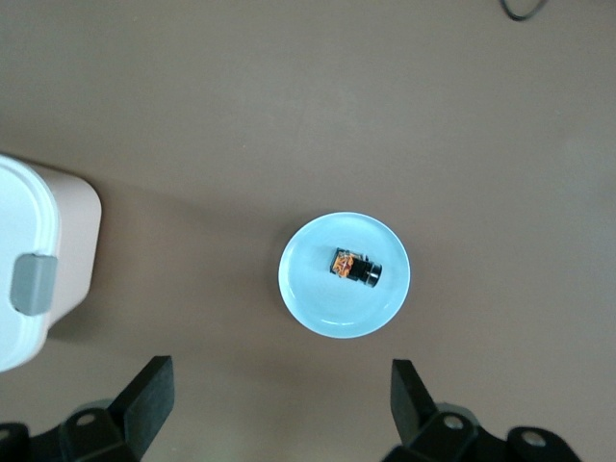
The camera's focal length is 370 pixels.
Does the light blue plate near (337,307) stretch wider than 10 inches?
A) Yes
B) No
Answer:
B
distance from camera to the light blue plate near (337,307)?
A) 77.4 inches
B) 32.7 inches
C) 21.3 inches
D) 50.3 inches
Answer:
C
